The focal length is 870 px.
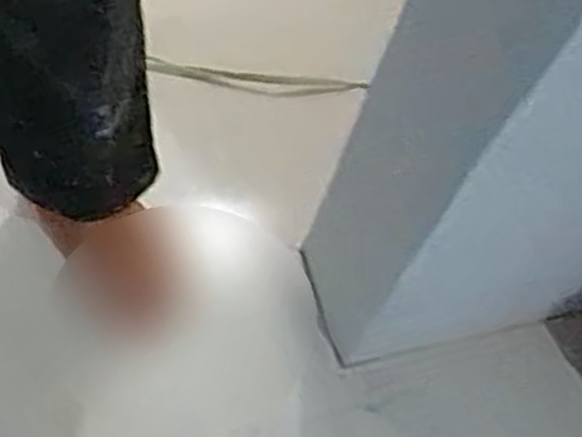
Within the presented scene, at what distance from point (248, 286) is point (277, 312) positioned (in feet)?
0.141

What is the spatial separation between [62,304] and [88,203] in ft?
0.554

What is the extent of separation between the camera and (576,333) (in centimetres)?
92.3

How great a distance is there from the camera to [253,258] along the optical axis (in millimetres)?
1000

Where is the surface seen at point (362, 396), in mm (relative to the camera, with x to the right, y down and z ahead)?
(70, 180, 913)

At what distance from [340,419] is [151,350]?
20.7 centimetres

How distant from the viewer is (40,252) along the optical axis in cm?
92.5

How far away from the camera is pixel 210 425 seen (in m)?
0.894

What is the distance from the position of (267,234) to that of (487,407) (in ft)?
1.017

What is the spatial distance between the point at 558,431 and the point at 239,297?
35.0cm

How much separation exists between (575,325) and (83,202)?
1.673ft

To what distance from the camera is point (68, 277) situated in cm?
92.7

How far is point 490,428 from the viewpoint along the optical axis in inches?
35.57

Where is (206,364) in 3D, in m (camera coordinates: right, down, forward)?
(-0.091, 0.153, 0.924)

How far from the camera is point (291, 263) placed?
3.335 feet

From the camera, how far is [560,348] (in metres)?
0.939

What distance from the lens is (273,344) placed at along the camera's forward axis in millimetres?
951

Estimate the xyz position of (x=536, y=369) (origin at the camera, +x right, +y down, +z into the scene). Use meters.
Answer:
(0.247, 0.153, 0.928)
